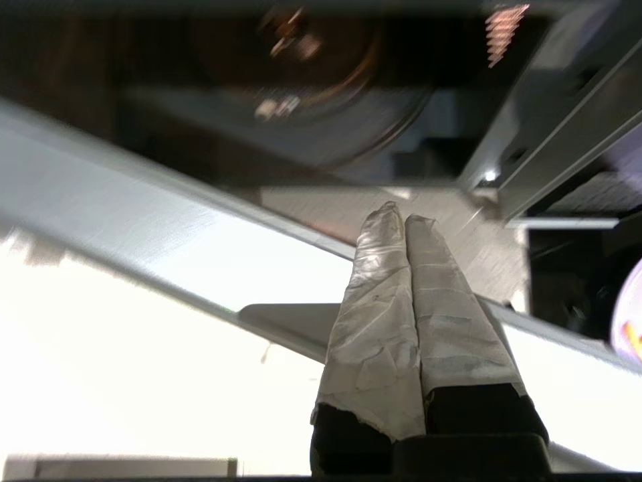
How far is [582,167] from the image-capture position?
24.2cm

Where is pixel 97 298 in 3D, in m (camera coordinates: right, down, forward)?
(-0.201, 0.052, 0.415)

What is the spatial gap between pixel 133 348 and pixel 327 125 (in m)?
0.262

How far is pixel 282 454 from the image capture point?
0.381m

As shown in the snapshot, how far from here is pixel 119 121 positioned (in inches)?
15.60

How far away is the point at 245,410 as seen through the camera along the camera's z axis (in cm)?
39.2

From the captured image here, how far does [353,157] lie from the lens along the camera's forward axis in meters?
0.373

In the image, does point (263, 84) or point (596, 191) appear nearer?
point (596, 191)

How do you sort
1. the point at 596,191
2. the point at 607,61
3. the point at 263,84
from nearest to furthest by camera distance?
the point at 607,61 < the point at 596,191 < the point at 263,84

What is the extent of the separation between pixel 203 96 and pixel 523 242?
0.318 m

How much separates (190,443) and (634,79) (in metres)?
0.410

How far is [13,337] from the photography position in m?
0.414

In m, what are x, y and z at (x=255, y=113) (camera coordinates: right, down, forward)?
(-0.055, -0.110, 0.383)

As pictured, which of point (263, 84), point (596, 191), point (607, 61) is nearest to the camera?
point (607, 61)

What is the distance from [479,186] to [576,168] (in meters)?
0.134

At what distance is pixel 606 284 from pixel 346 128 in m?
0.281

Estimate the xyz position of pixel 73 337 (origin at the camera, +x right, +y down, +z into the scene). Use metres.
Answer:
(-0.220, 0.086, 0.411)

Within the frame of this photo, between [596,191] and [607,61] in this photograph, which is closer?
[607,61]

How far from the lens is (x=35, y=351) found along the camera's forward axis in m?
0.411

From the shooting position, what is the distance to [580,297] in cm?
38.7

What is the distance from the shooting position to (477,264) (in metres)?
0.401

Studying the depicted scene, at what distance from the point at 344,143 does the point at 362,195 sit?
0.048 metres
